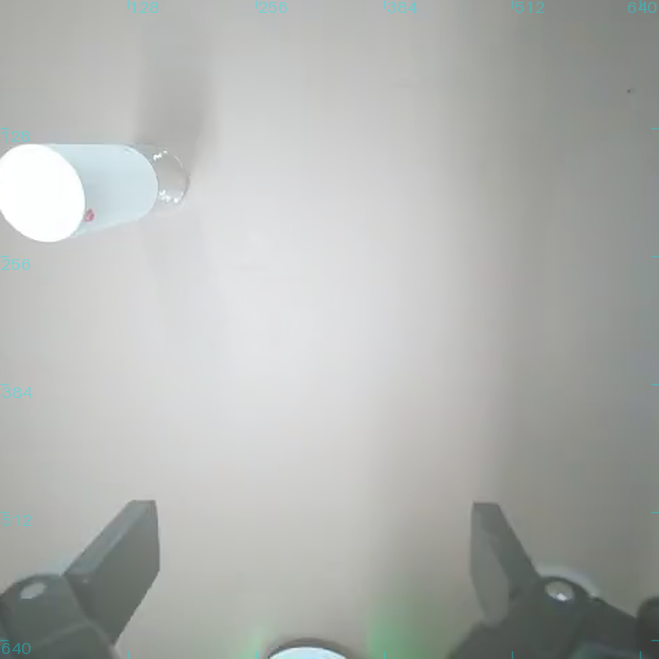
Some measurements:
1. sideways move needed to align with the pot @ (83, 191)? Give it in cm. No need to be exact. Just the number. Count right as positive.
-16
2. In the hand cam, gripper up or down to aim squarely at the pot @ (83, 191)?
up
